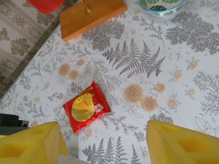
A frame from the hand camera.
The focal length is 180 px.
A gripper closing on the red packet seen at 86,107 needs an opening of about 0.07 m.
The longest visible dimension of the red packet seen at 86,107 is 0.10 m.
